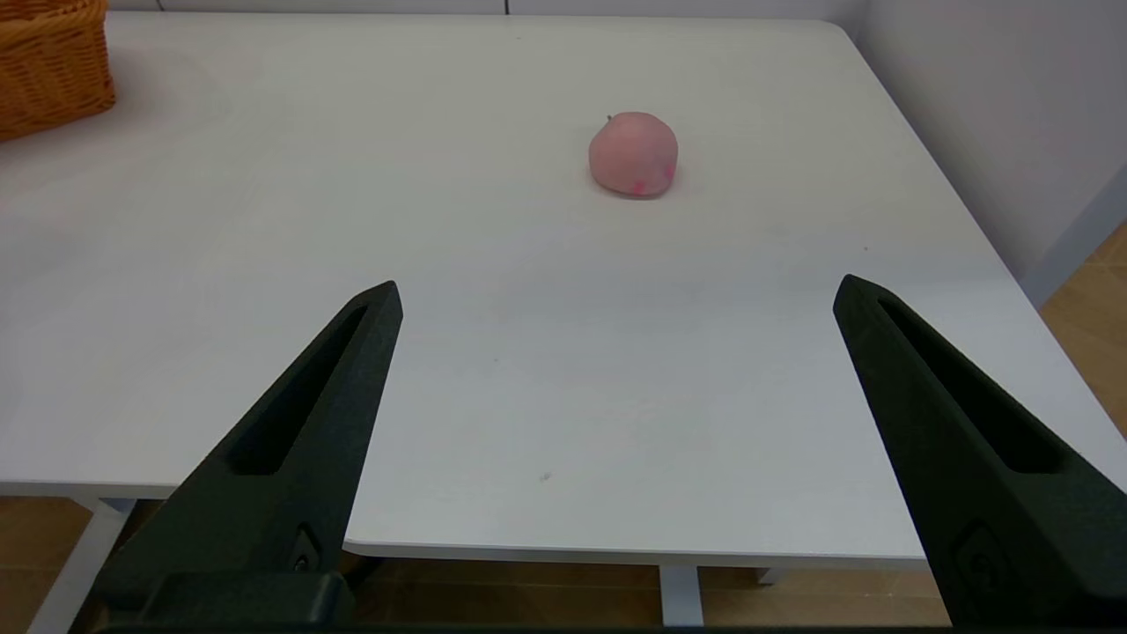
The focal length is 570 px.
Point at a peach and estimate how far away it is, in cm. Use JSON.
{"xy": [633, 152], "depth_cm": 39.6}
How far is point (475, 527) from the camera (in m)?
0.25
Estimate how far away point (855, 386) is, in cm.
30.0
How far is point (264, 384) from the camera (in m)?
0.30
